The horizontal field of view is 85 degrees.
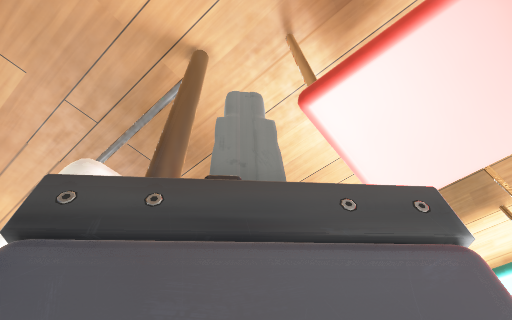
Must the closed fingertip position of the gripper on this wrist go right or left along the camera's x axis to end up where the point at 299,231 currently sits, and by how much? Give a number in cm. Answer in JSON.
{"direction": "right", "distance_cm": 1.7}

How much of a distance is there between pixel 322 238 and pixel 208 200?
0.097 feet

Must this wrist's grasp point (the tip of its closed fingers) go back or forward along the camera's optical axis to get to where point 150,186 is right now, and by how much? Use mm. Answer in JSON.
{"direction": "back", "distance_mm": 87}

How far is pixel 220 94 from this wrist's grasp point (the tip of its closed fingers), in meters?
0.898

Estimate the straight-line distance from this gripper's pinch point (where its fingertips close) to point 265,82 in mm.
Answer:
880

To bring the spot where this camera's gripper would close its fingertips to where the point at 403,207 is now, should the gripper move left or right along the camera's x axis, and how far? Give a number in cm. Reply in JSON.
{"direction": "right", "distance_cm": 4.7}

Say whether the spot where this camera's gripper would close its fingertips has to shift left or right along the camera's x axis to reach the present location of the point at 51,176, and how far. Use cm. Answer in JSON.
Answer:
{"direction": "left", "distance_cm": 4.6}

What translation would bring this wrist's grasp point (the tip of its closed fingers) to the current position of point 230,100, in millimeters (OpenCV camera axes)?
(-6, 0, -17)

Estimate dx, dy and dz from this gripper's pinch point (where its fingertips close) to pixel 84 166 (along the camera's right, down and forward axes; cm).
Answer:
(-16.6, 3.7, 12.4)

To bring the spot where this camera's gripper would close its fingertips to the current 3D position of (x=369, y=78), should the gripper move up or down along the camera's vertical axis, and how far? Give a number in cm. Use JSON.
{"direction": "up", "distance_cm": 11.6}

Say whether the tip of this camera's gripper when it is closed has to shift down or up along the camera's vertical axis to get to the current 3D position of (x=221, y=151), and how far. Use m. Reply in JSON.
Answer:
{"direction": "down", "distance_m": 0.027}

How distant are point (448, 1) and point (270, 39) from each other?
0.560 m

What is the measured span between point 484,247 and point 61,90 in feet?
7.740

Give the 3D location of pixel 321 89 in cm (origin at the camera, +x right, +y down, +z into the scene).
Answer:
(12.1, -13.0, 52.0)

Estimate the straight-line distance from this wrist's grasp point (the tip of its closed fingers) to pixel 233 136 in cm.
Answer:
4.8

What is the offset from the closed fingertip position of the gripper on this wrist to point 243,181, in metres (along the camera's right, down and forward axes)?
(0.004, 0.036, -0.082)

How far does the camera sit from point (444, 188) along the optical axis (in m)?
1.393

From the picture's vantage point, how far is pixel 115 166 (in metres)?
1.210

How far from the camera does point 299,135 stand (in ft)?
3.788

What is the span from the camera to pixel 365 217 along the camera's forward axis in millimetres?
72
